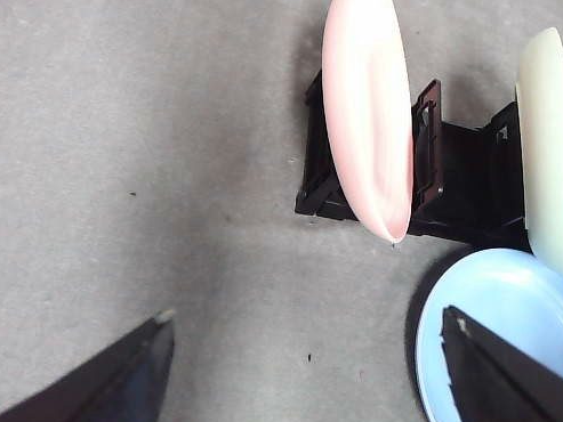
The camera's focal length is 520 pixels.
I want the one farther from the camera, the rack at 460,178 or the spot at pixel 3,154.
the rack at 460,178
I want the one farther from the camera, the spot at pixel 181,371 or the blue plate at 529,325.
the blue plate at 529,325
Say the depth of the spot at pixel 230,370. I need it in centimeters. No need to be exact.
37 centimeters
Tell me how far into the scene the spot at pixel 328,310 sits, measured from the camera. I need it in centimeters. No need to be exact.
41 centimeters
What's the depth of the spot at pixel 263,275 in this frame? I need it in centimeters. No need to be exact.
40 centimeters
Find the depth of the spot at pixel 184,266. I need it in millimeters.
390 millimeters
